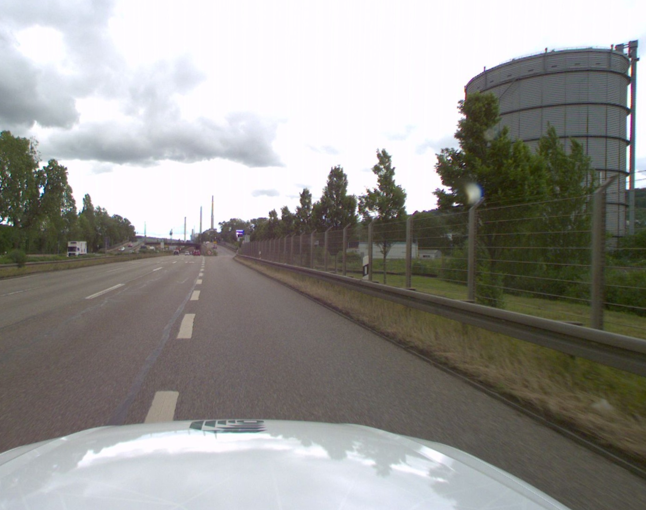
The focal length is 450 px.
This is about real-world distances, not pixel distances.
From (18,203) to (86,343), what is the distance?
78.6m

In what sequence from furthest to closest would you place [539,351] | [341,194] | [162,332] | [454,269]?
1. [341,194]
2. [454,269]
3. [162,332]
4. [539,351]

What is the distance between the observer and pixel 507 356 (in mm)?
5910

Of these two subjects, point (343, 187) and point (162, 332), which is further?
point (343, 187)

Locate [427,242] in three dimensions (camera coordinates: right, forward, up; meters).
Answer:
(2.02, 10.06, 0.26)

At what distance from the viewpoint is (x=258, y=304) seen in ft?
40.4

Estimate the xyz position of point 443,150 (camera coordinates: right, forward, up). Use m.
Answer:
(3.26, 14.07, 2.98)

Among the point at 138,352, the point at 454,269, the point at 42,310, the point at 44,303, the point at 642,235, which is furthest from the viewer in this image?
the point at 44,303

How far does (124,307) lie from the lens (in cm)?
1130

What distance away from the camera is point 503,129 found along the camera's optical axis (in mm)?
13565

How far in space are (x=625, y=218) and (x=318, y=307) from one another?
7.09 metres

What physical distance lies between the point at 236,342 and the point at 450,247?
438cm

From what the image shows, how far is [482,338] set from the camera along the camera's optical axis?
668 cm

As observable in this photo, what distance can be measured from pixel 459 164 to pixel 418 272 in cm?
493

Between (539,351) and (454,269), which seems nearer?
(539,351)

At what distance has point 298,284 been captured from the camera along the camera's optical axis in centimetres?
1728

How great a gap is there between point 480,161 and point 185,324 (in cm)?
910

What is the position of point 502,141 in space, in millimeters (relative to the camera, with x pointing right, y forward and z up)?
(4393, 12894, 2880)

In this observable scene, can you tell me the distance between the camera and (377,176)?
70.0 ft

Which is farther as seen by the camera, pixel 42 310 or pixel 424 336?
pixel 42 310

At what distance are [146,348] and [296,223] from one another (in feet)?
100

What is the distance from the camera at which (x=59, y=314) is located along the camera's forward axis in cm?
978

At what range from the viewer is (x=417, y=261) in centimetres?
1051
